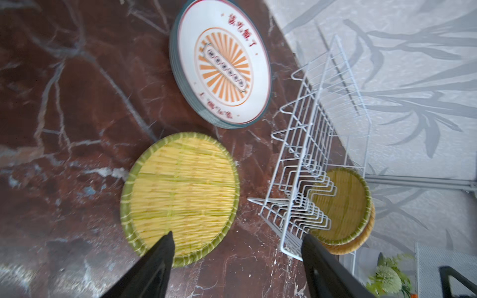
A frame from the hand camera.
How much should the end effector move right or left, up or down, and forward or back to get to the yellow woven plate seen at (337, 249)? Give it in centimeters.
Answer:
Right 21.9 centimeters, down 26.5 centimeters and forward 17.2 centimeters.
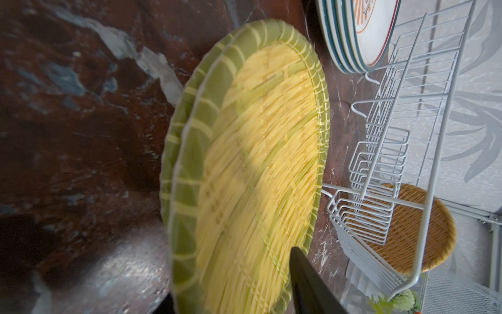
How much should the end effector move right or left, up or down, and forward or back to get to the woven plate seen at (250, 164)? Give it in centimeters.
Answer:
Left 0.0 centimeters, up 3.0 centimeters and forward 4.2 centimeters.
